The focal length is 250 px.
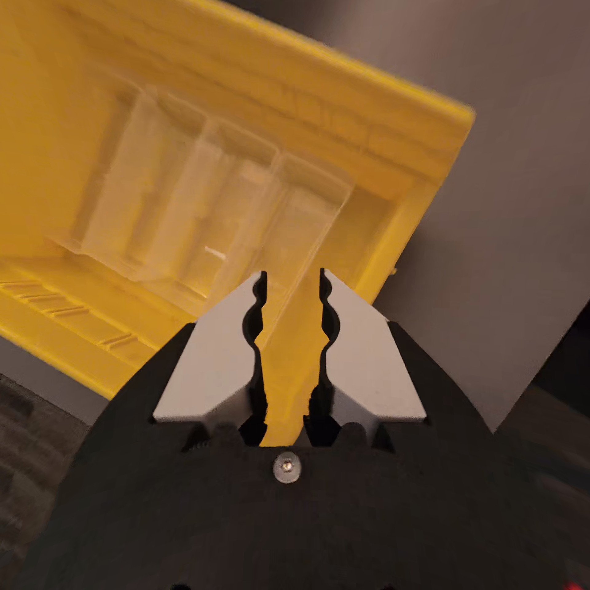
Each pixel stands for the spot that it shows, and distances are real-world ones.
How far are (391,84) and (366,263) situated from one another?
3.83 inches

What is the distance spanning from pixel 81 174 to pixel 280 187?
0.606 ft

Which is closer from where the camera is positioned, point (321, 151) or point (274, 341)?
point (321, 151)

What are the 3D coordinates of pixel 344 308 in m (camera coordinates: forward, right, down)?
(0.101, 0.020, 0.006)

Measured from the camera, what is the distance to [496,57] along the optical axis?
0.185 meters

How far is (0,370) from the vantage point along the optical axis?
28.2 cm

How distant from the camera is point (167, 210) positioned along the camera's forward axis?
23.3 cm

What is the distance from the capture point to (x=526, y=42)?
0.182 metres

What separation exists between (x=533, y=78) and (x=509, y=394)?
0.808 ft

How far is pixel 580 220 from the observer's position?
0.189m

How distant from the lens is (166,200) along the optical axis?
0.232 m

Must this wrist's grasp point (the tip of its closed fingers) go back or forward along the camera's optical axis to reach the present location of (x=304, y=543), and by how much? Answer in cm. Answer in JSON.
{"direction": "back", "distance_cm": 11.2}

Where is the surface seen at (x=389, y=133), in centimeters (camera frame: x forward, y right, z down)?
(13.2, 5.0, -8.6)

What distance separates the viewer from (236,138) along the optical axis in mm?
203

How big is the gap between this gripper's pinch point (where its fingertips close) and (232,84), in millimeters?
127

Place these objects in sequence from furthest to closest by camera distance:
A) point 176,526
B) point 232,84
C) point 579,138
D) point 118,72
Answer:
1. point 118,72
2. point 579,138
3. point 232,84
4. point 176,526

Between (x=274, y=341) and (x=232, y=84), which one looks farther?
(x=274, y=341)

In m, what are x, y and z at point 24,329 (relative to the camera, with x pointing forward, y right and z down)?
(0.154, -0.168, 0.021)

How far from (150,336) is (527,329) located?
1.006 feet

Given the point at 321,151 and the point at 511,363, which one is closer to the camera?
the point at 321,151

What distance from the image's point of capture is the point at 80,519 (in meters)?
0.046

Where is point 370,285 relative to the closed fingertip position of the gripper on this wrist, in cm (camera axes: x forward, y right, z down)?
(1.6, 5.2, 0.8)

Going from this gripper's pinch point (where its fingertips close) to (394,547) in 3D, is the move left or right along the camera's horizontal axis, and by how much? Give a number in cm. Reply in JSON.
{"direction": "right", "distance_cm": 1.7}

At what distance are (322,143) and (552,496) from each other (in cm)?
144.9

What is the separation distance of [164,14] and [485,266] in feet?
0.873

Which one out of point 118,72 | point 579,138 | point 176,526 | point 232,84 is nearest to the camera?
point 176,526

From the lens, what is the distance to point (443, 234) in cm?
20.4
